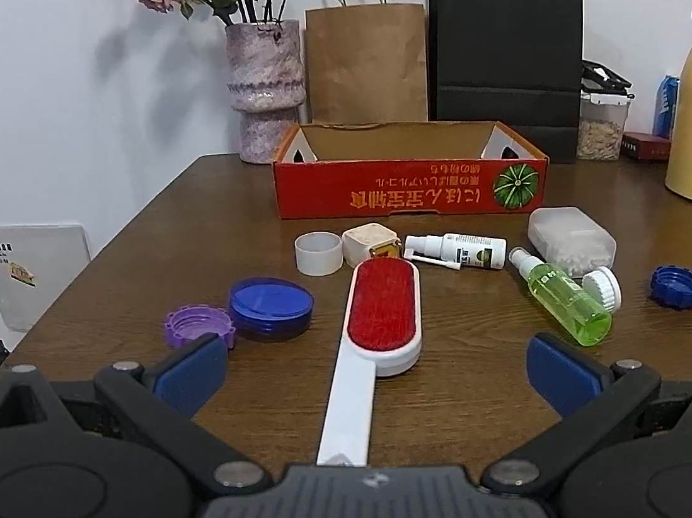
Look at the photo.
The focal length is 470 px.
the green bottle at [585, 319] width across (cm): 3
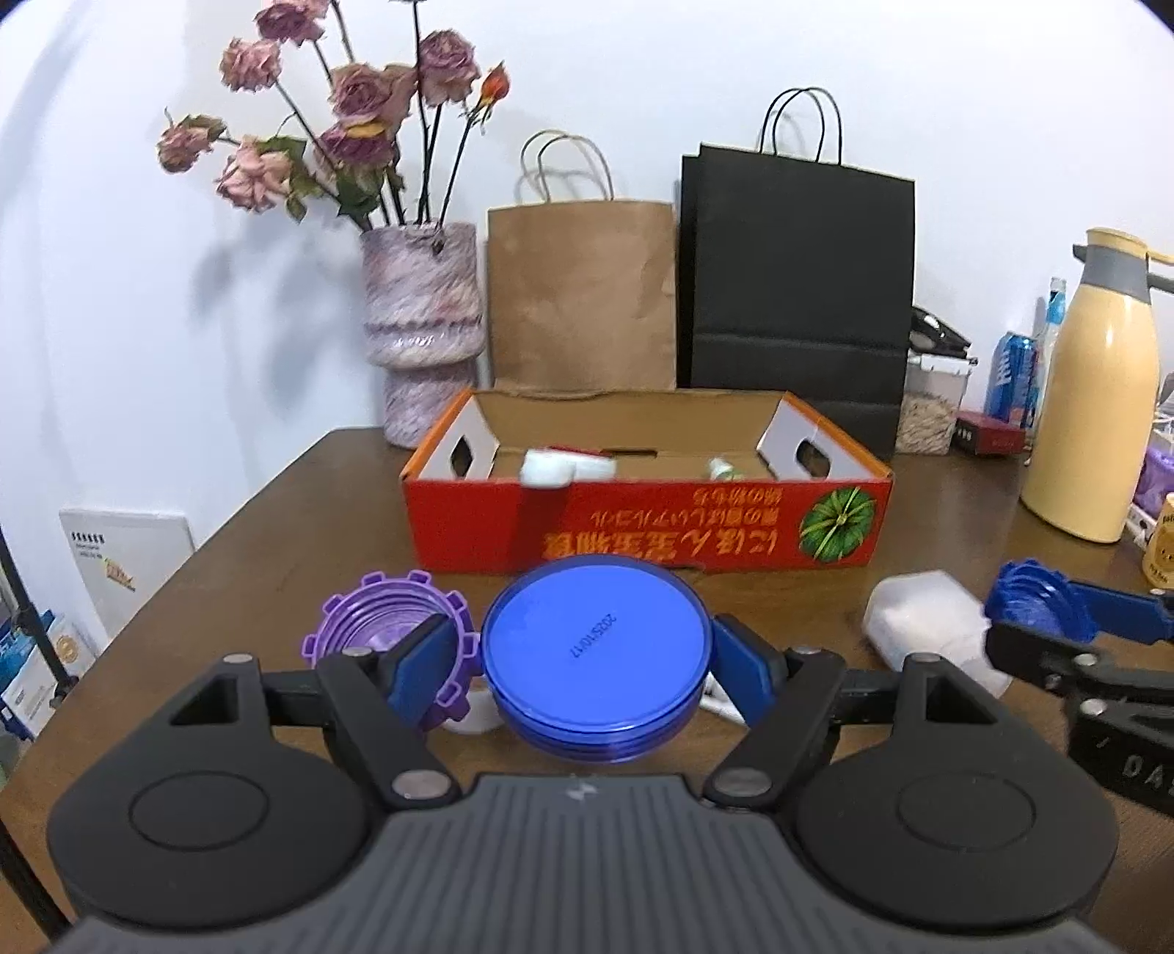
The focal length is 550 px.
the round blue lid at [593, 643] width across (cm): 6
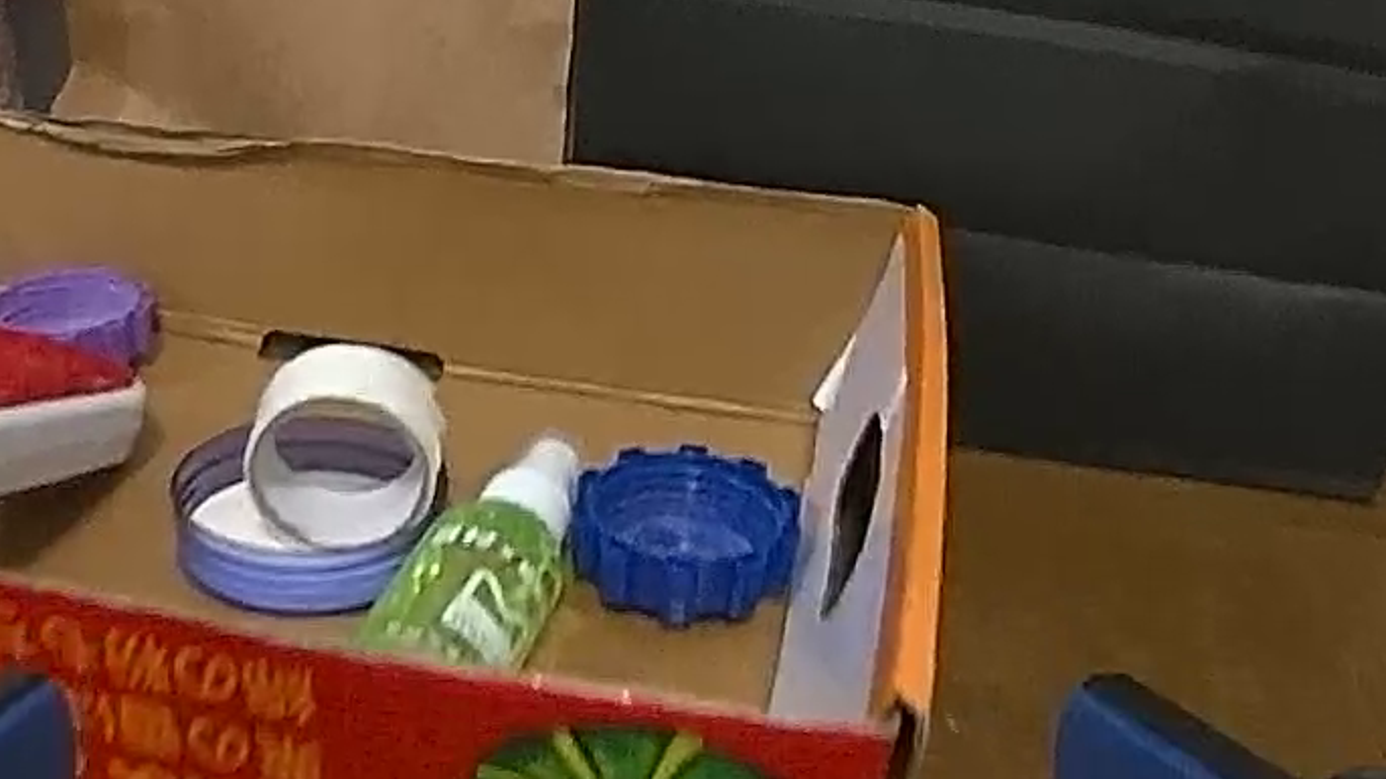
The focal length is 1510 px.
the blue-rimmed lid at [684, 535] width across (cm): 5
